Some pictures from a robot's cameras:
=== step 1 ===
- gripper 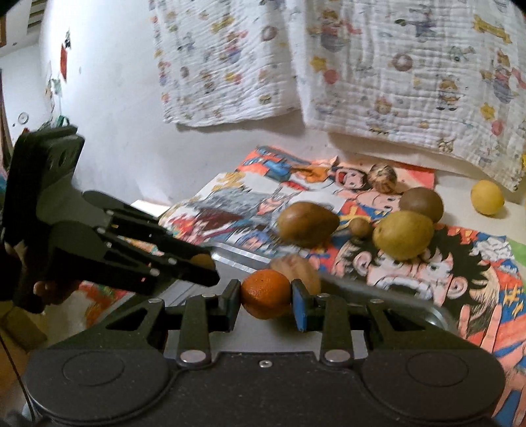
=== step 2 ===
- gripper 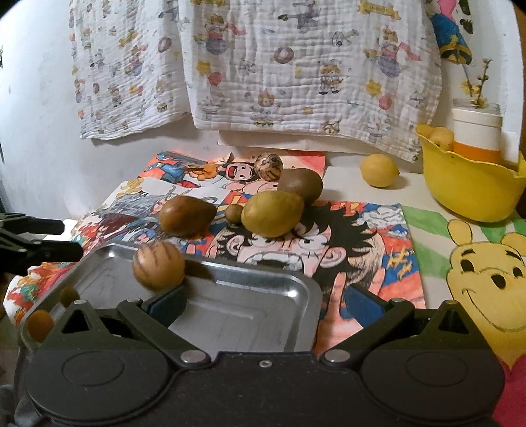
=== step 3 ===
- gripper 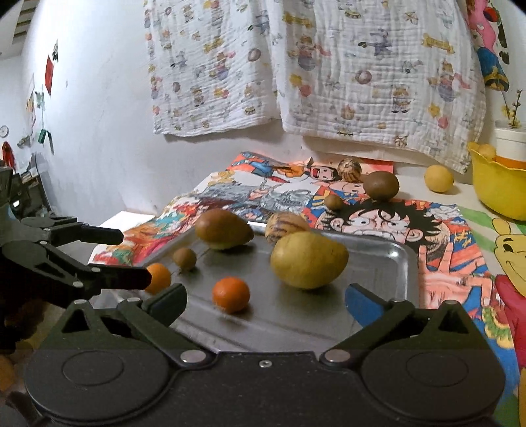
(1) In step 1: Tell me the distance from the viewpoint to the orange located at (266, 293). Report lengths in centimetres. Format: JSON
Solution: {"estimate_cm": 12.1}
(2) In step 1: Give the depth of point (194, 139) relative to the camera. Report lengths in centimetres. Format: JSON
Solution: {"estimate_cm": 72.3}
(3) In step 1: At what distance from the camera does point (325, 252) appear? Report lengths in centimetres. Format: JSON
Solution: {"estimate_cm": 27.9}
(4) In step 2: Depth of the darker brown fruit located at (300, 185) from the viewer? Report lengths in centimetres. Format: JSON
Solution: {"estimate_cm": 32.5}
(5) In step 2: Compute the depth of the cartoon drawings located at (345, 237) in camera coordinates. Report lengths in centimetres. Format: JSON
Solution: {"estimate_cm": 27.6}
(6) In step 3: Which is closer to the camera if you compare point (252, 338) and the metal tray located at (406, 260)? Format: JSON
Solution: {"estimate": "point (252, 338)"}
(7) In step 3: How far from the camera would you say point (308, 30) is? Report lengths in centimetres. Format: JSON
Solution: {"estimate_cm": 40.4}
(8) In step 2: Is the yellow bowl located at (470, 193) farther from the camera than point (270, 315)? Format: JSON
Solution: {"estimate": true}
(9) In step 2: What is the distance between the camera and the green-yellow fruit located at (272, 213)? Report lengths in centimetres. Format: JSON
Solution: {"estimate_cm": 26.2}
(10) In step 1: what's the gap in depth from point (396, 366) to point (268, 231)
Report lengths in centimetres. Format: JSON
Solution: {"estimate_cm": 27.7}
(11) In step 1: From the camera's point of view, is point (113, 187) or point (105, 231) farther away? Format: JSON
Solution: {"estimate": "point (113, 187)"}
